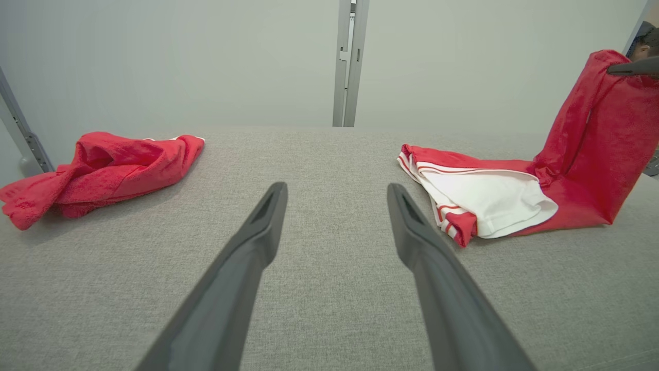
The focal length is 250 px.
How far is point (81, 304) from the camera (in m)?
0.196
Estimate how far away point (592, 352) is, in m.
0.201
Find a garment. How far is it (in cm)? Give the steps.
Location: (122, 168)
Opposite edges: (88, 133), (112, 203)
Size in the image = sqrt((112 - 88)^2 + (203 - 133)^2) = 74 px
True size: about 7.7 cm
Depth = focal length * true size / size in the image = 250 * 7.7 / 74 = 26.0 cm
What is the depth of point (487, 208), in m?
0.276
